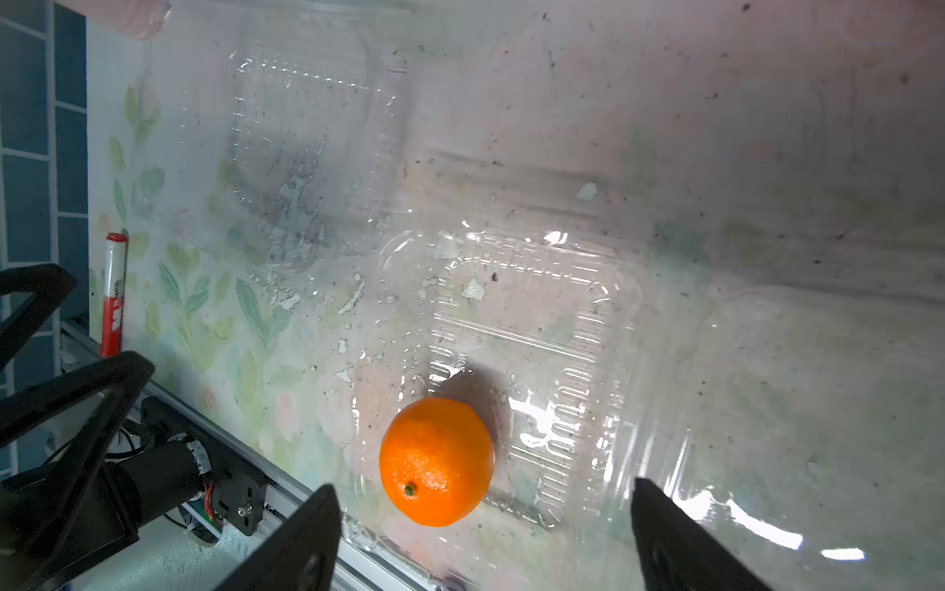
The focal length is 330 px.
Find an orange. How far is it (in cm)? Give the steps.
Pixel: (438, 454)
Opposite edges: (394, 418), (479, 502)
Apparent size = √((479 - 394)² + (502 - 418)²) = 120 px
Actual size ≈ 7.2 cm
Distance = focal length × actual size / apparent size = 330 × 7.2 / 120 = 19.8 cm
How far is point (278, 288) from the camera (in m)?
0.307
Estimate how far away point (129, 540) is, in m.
0.294
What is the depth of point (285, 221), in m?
0.297
